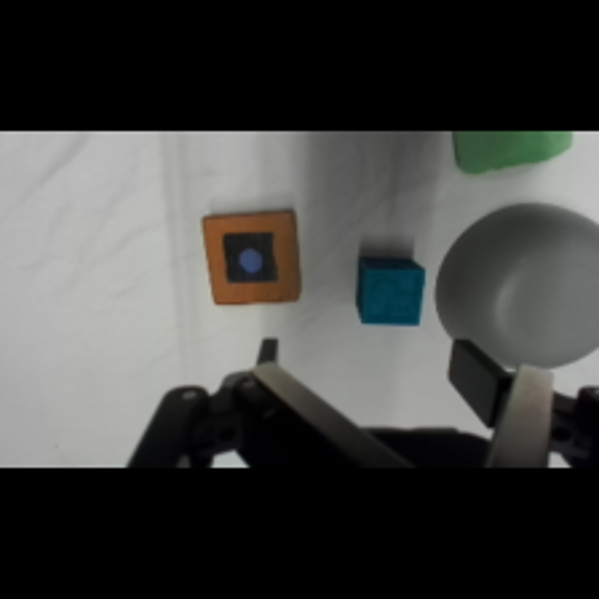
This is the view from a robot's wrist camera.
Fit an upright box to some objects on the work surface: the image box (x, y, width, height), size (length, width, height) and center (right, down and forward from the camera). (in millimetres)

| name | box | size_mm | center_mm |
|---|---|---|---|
| teal cube | [358, 257, 67, 69] | [61, 59, 52] | [87, -12, 326] |

